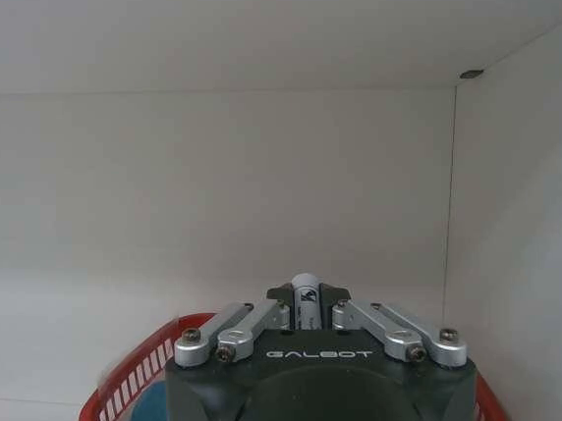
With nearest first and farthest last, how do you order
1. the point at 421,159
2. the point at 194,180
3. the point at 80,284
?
1. the point at 421,159
2. the point at 194,180
3. the point at 80,284

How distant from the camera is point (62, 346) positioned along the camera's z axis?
1.386 feet

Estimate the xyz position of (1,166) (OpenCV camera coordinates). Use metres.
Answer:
(-0.289, -0.046, 0.399)

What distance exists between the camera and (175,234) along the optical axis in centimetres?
38.6

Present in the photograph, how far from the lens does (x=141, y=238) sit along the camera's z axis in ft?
1.28

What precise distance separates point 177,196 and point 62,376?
24.5 cm

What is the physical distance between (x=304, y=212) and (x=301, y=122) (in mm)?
84

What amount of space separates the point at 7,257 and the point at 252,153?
0.29 m

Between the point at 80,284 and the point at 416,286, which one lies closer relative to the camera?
the point at 416,286

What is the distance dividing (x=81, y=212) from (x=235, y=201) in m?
0.16

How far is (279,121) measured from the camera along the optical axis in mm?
357

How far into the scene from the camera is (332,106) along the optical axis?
0.35m

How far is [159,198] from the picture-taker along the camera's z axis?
384 millimetres

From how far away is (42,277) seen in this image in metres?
0.41

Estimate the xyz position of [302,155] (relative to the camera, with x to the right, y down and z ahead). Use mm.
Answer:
(20, -51, 358)

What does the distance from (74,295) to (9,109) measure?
20.3cm

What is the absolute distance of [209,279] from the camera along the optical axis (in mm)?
388

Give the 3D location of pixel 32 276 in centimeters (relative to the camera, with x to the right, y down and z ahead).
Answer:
(-26.6, 7.1, 41.4)

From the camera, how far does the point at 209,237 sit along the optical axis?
1.255 ft

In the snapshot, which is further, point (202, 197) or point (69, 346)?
point (69, 346)

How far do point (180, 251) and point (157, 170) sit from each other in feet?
0.28

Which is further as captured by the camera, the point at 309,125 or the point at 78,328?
the point at 78,328

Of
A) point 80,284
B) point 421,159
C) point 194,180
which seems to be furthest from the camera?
point 80,284
